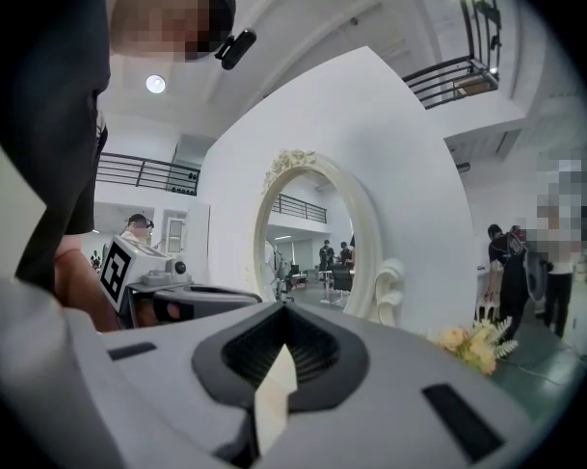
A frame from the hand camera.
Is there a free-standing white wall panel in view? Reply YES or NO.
YES.
